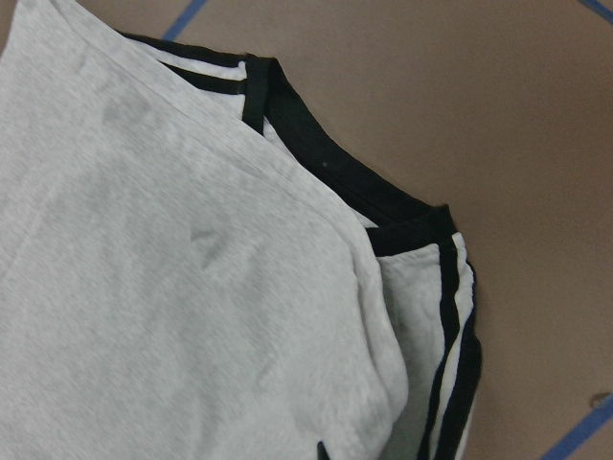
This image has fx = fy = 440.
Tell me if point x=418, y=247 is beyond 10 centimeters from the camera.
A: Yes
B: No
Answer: A: Yes
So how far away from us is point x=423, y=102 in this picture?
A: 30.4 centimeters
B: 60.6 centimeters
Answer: A: 30.4 centimeters
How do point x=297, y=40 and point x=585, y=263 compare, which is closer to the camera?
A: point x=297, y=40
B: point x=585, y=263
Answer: B: point x=585, y=263
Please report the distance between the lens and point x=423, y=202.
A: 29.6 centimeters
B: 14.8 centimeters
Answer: A: 29.6 centimeters
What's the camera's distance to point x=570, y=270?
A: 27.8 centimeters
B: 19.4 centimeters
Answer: A: 27.8 centimeters
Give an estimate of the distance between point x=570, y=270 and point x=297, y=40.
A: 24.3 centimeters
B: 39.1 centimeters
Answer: A: 24.3 centimeters
